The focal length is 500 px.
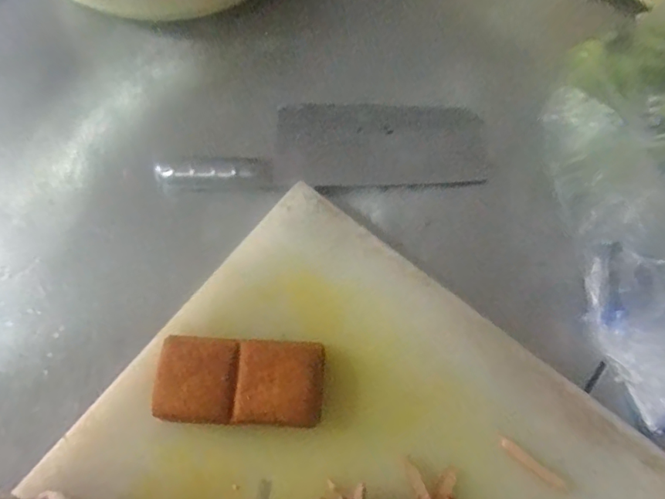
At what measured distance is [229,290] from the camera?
1.418ft

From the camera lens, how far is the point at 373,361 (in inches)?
16.45

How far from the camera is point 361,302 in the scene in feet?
1.414

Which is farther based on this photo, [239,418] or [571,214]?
[571,214]

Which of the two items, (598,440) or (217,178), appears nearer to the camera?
(598,440)

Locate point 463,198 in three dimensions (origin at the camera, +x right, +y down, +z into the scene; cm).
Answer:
(12.5, -4.9, 48.2)

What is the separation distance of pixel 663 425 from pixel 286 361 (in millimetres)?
302

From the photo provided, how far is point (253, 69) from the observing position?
0.542 m

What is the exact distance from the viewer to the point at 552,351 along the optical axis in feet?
1.607

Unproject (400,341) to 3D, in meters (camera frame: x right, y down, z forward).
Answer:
(0.057, 0.077, 0.423)

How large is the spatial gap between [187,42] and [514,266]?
1.368 ft

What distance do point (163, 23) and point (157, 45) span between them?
25mm

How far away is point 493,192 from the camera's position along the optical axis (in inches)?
18.89

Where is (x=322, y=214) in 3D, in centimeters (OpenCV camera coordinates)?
(-0.9, -3.2, 45.4)

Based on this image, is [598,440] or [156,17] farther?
[156,17]

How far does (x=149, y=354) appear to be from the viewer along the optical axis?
1.356ft

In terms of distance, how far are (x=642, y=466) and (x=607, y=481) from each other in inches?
1.23

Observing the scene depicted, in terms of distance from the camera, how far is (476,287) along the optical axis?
500 millimetres

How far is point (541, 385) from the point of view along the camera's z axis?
0.404m

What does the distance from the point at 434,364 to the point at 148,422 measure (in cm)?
23.5

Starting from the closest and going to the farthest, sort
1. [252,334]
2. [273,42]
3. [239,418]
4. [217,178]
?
1. [239,418]
2. [252,334]
3. [217,178]
4. [273,42]

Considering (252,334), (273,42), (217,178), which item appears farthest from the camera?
(273,42)

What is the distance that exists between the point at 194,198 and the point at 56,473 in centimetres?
25.2
